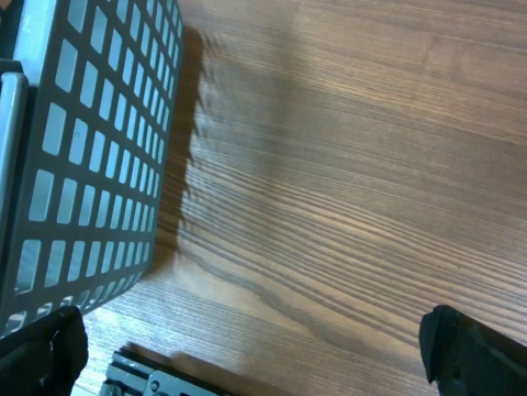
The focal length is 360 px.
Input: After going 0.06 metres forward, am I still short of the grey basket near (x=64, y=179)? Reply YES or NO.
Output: YES.
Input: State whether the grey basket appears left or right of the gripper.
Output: left
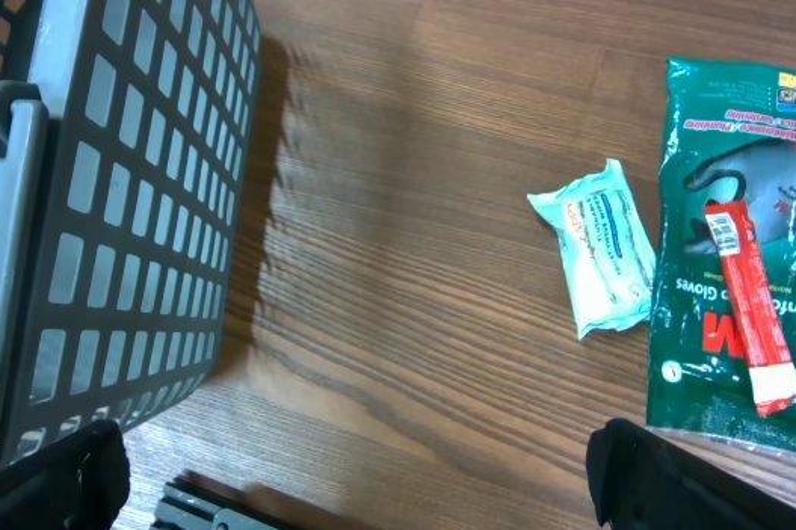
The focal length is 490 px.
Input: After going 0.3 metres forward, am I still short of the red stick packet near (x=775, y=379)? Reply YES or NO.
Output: NO.
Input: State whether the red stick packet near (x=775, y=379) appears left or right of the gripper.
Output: right
